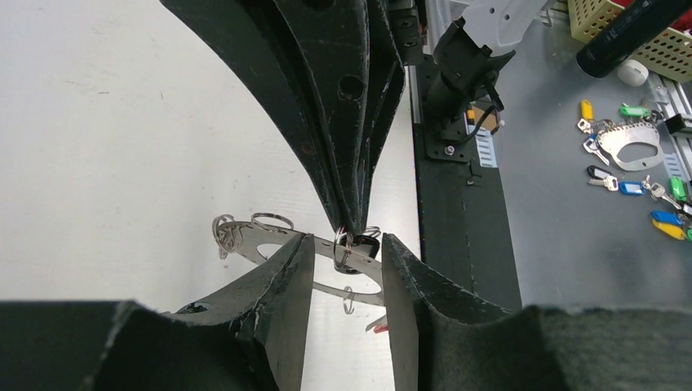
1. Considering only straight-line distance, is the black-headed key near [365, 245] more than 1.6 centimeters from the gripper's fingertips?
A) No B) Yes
B) Yes
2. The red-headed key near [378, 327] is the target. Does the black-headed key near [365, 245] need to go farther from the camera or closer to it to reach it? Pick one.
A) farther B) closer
A) farther
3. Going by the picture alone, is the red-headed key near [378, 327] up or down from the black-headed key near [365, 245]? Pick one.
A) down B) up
A) down
